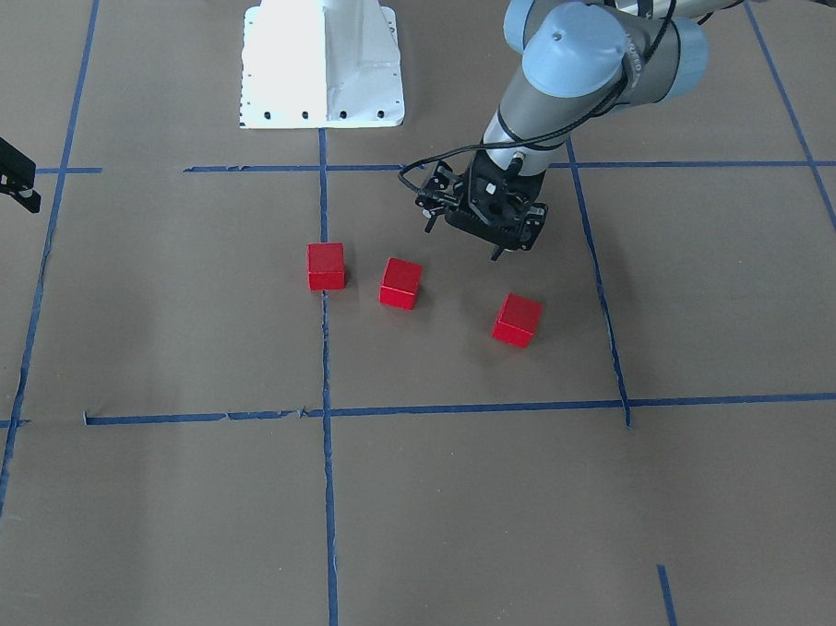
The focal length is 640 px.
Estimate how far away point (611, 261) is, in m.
0.955
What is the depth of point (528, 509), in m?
0.795
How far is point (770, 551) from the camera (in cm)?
78.5
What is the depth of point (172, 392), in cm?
84.2
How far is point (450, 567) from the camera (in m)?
0.763
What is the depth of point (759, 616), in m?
0.755
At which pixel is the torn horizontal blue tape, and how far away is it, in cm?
(156, 419), 82.0 cm
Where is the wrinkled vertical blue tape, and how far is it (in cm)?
(579, 198), 99.5 cm
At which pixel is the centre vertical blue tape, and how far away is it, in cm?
(331, 532), 77.6 cm
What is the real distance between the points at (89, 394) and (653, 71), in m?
0.746
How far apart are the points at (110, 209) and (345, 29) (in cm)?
44.2
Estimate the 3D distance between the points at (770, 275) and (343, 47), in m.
0.733
